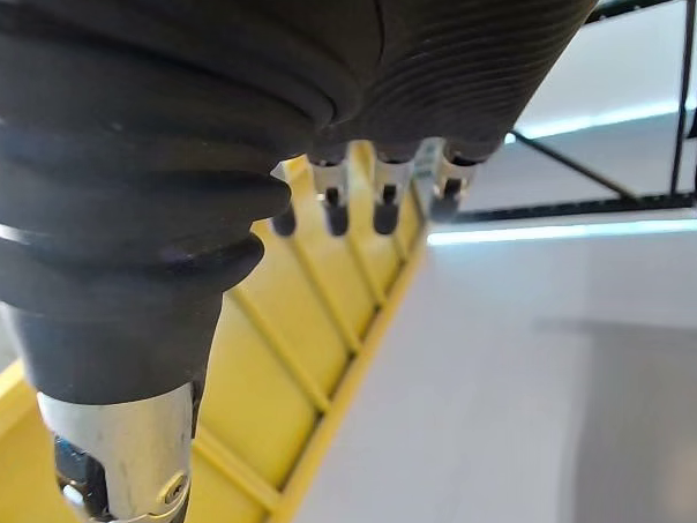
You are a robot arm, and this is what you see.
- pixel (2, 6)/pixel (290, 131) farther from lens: pixel (290, 131)
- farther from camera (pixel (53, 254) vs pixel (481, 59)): pixel (481, 59)
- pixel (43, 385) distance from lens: 2 inches
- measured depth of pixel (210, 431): 18 inches
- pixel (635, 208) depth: 33 inches
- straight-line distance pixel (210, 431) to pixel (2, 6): 20 inches
